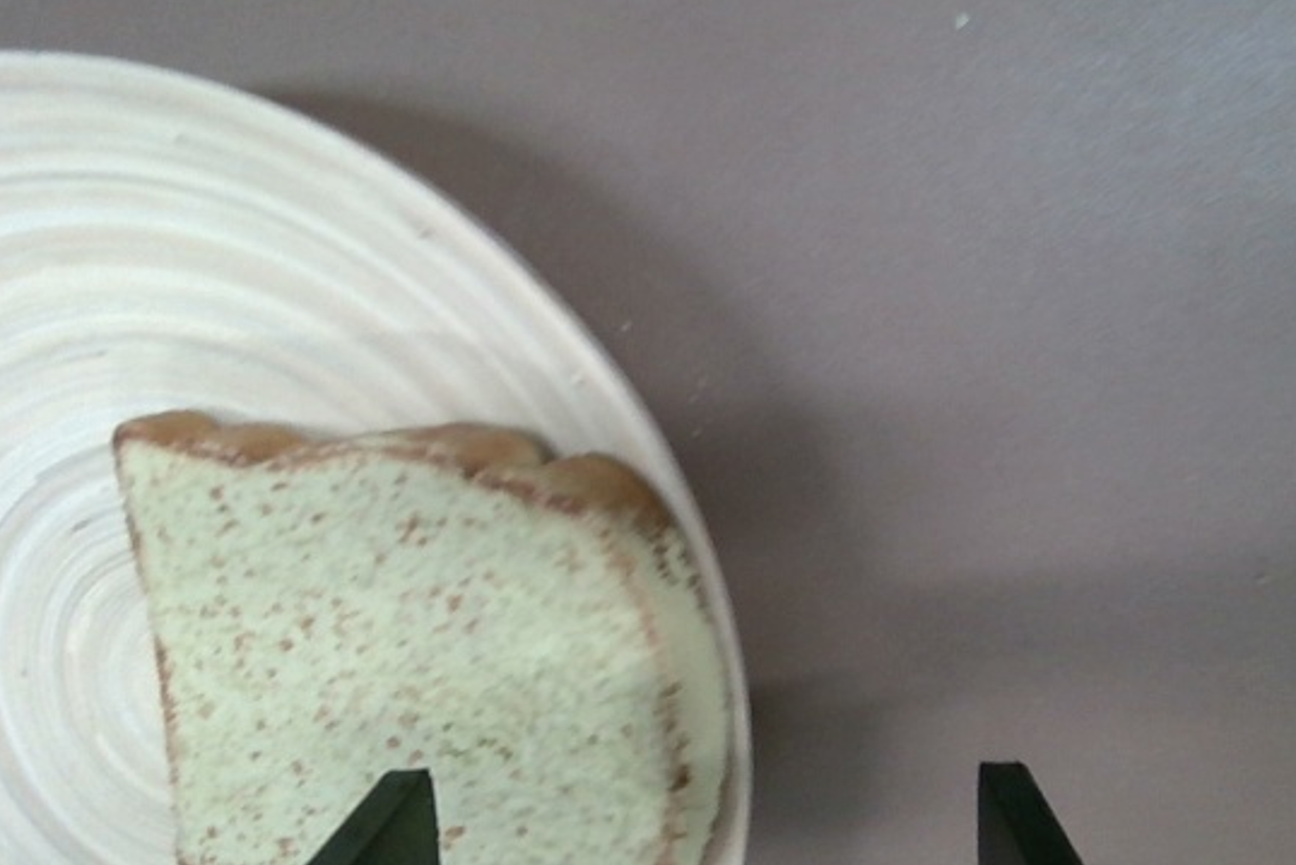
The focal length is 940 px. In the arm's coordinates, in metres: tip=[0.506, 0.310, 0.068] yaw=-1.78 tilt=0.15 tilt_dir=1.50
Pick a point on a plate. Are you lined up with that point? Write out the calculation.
Plate: pixel (203, 249)
Going straight down, the gripper lands at: (743, 700)
Gap right in the picture ≈ -0.123 m
Gap up in the picture ≈ 0.097 m
Picture right, in the arm's axes = (cos(yaw), sin(yaw)) = (cos(-1.78), sin(-1.78)) = (-0.208, -0.978)
Picture up, in the arm's axes = (-sin(yaw), cos(yaw)) = (0.978, -0.208)
Move = gap right × picture right + gap up × picture up = -0.123 × (-0.208, -0.978) + 0.097 × (0.978, -0.208) = (0.120, 0.100) m
New position = tip + move = (0.506, 0.310) + (0.120, 0.100) = (0.626, 0.410) m
Length of the move = √(0.120² + 0.100²) = 0.156 m
Lined up (within 0.02 m)? 0.156 ≥ 0.02, so no
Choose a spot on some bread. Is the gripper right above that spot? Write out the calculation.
Bread: pixel (444, 598)
Going straight down, the gripper lands at: (743, 700)
Gap right in the picture ≈ -0.061 m
Gap up in the picture ≈ 0.023 m
Picture right, in the arm's axes = (cos(yaw), sin(yaw)) = (cos(-1.78), sin(-1.78)) = (-0.208, -0.978)
Picture up, in the arm's axes = (-sin(yaw), cos(yaw)) = (0.978, -0.208)
Move = gap right × picture right + gap up × picture up = -0.061 × (-0.208, -0.978) + 0.023 × (0.978, -0.208) = (0.035, 0.055) m
New position = tip + move = (0.506, 0.310) + (0.035, 0.055) = (0.541, 0.365) m
Length of the move = √(0.035² + 0.055²) = 0.065 m
Lined up (within 0.02 m)? 0.065 ≥ 0.02, so no
